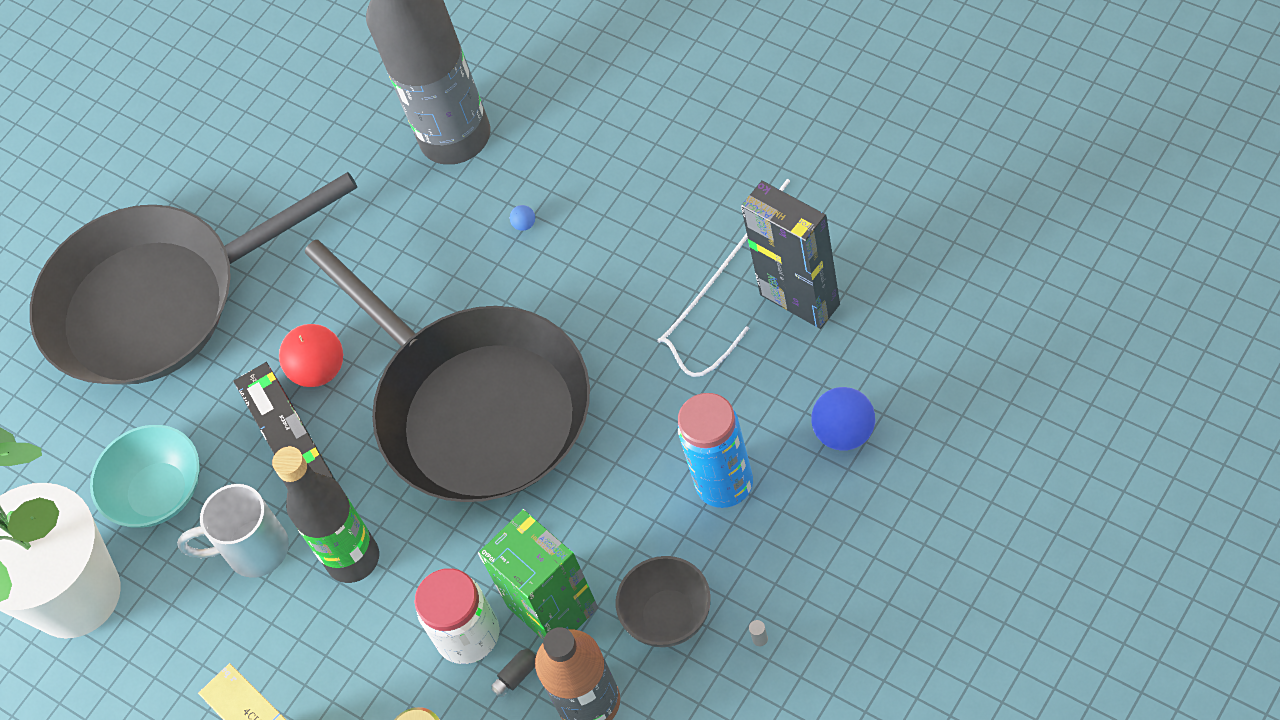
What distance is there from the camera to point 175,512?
7.559 ft

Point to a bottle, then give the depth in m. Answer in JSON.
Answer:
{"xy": [326, 519], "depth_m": 2.149}

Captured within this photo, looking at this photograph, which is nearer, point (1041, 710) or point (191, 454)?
point (1041, 710)

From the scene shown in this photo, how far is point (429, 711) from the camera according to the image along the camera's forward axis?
6.695 ft

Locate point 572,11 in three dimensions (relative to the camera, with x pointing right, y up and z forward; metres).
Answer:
(-0.082, 0.425, 2.605)

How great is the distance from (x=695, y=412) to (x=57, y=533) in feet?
2.208

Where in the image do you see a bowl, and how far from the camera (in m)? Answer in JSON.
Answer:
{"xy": [663, 601], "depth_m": 2.197}

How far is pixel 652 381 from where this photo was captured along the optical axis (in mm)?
2332

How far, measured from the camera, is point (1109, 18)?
247.2cm

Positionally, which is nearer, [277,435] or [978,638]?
[978,638]

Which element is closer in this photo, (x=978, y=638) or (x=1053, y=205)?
(x=978, y=638)

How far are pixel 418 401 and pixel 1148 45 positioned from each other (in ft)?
3.032

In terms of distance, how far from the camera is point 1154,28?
96.66 inches

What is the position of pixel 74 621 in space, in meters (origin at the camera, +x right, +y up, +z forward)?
(-0.594, -0.275, 2.245)

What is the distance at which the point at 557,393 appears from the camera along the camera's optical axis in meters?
2.339

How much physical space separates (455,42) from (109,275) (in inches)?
19.98

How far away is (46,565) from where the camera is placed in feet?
7.185

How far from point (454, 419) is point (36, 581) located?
471 millimetres

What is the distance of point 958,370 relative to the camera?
2279 millimetres
